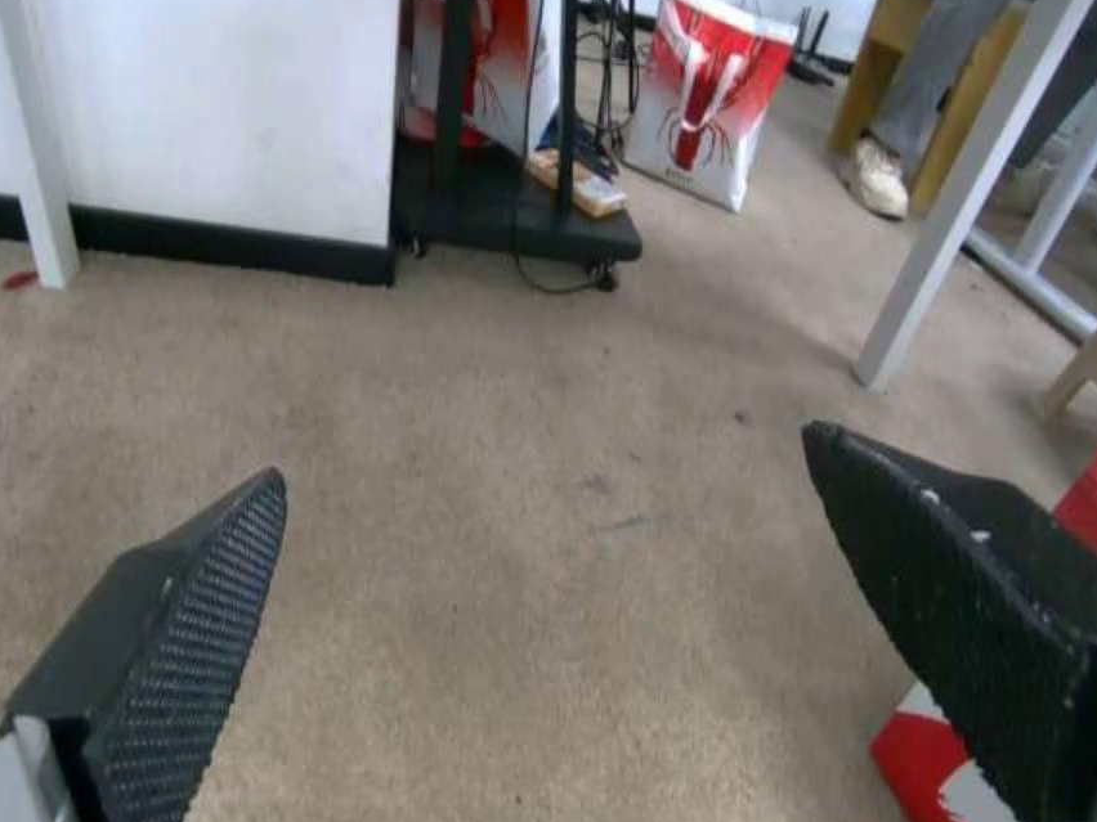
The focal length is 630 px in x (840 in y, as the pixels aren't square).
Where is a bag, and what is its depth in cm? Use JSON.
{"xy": [717, 62], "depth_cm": 133.2}
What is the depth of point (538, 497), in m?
0.71
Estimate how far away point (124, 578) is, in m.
0.09
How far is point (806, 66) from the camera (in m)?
2.71
